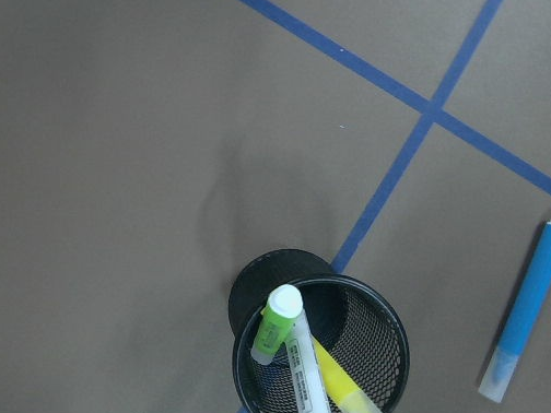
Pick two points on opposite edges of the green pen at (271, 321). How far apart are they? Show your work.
True size ≈ 1.5 cm
Edges: (262, 316), (289, 332)
Apparent size = √((289 − 262)² + (332 − 316)²) = 31 px
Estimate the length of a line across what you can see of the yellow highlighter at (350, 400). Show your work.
True size ≈ 1.4 cm
Edges: (341, 409), (362, 390)
Apparent size = √((362 − 341)² + (409 − 390)²) = 28 px
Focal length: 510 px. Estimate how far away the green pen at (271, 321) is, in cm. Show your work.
Depth = focal length × true size ÷ apparent size = 510 × 1.5 ÷ 31 = 24.7 cm
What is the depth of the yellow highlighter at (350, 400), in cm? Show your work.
Depth = focal length × true size ÷ apparent size = 510 × 1.4 ÷ 28 = 25.5 cm
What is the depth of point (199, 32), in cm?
34.2
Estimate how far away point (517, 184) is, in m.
0.355
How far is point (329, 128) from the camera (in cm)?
34.8
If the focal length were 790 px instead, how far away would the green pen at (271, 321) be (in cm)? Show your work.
Depth = focal length × true size ÷ apparent size = 790 × 1.5 ÷ 31 = 38.2 cm
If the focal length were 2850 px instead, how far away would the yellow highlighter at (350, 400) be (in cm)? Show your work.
Depth = focal length × true size ÷ apparent size = 2850 × 1.4 ÷ 28 = 142.5 cm
